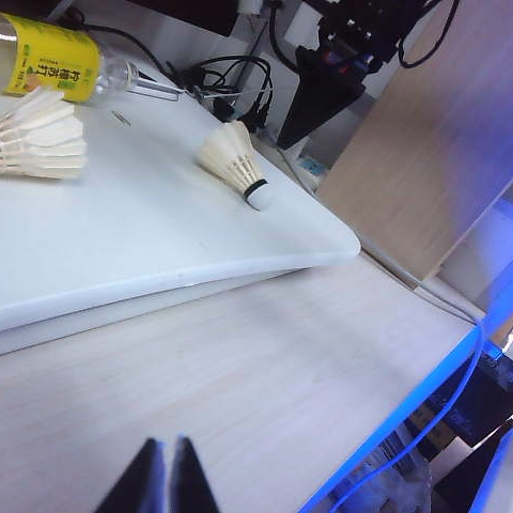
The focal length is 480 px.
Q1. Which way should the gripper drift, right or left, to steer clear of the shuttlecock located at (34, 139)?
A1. right

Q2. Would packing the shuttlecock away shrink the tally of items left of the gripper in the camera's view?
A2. yes

